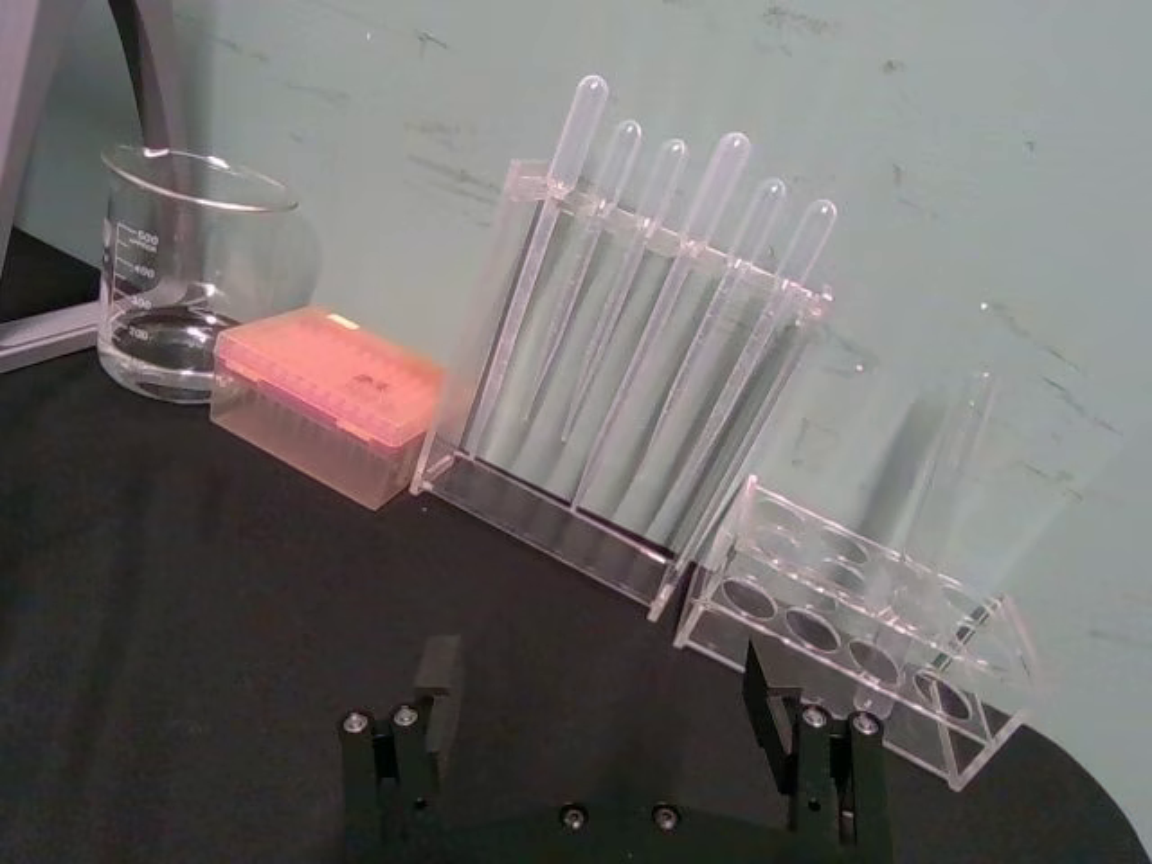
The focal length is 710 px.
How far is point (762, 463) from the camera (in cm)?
40.4
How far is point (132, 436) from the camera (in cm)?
35.7
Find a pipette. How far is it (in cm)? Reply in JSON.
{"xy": [589, 99], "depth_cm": 36.1}
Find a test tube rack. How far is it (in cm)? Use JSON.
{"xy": [630, 350], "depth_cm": 40.1}
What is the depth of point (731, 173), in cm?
35.2
